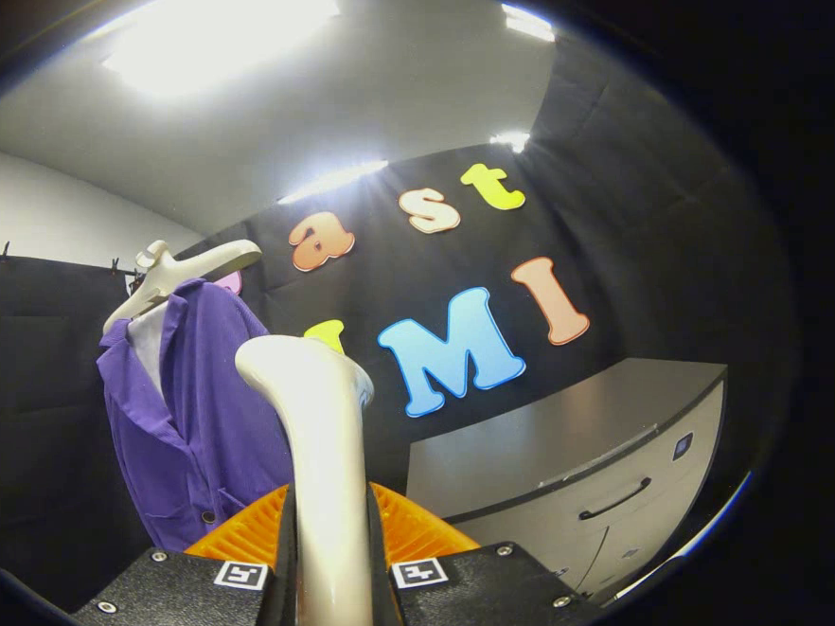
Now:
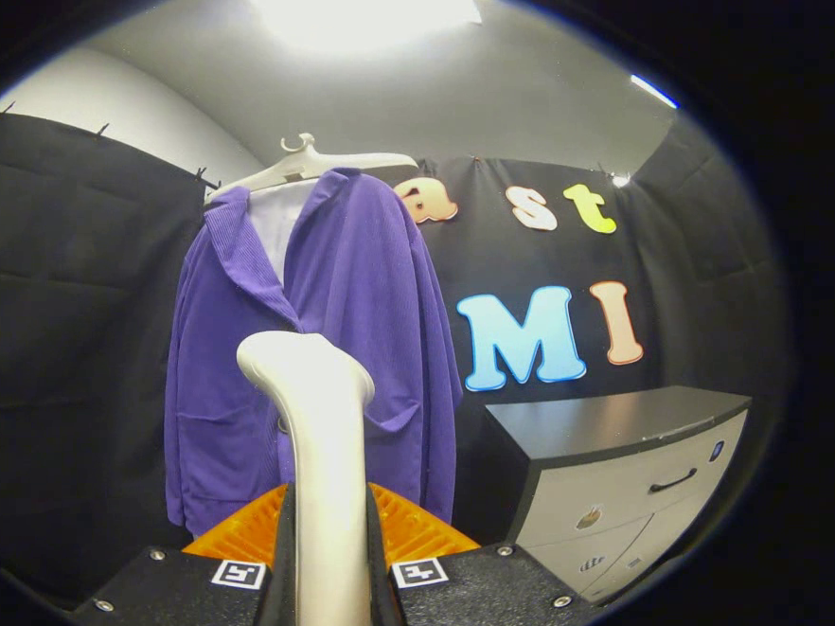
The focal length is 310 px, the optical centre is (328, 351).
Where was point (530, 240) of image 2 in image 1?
[435, 245]
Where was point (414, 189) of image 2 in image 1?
[309, 230]
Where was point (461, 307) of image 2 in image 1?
[382, 340]
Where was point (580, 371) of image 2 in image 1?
[520, 368]
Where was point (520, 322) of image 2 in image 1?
[443, 338]
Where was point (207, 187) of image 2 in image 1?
[126, 277]
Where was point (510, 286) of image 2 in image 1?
[425, 303]
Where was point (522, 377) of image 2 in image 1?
[459, 391]
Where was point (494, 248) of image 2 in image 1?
[400, 267]
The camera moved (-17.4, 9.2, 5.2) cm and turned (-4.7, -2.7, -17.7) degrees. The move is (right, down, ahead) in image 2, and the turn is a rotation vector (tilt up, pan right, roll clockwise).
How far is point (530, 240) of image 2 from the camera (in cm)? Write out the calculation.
Same point in image 1: (435, 245)
Lens distortion: too large to triangulate
Depth by eye ≈ 77.5 cm
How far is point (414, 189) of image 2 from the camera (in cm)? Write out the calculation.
Same point in image 1: (309, 230)
Lens distortion: too large to triangulate
Depth by eye ≈ 96.4 cm
